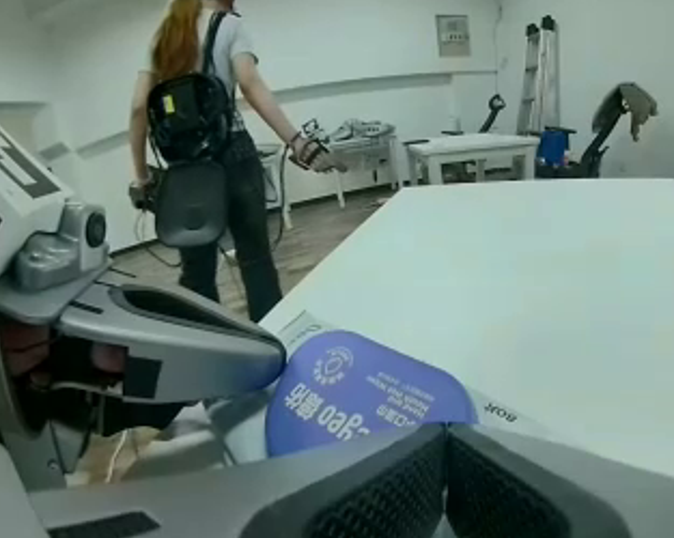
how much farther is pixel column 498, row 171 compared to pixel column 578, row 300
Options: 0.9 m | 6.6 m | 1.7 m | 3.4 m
3.4 m
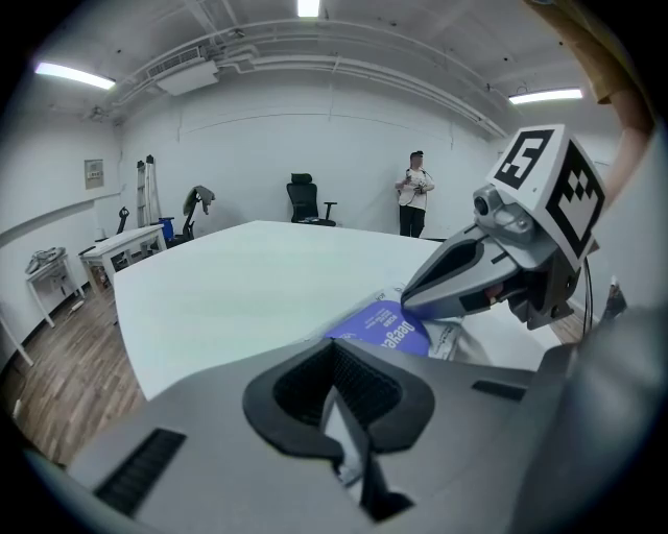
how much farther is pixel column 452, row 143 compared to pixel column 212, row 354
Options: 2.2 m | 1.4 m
2.2 m
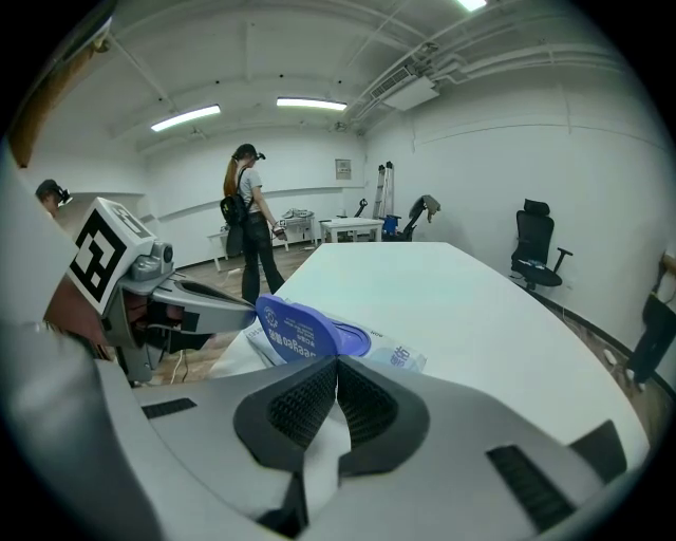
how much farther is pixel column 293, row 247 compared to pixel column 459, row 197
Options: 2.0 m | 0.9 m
2.0 m
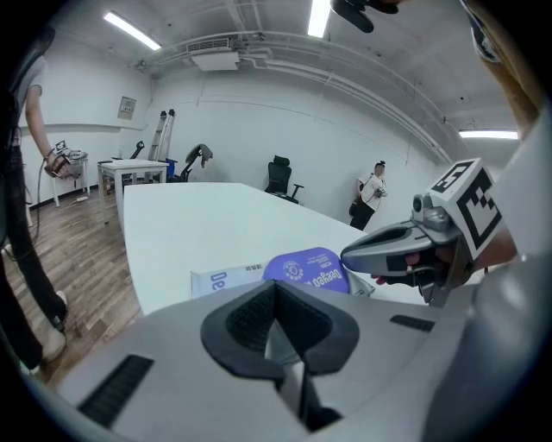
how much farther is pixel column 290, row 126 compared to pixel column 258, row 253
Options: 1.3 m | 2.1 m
2.1 m
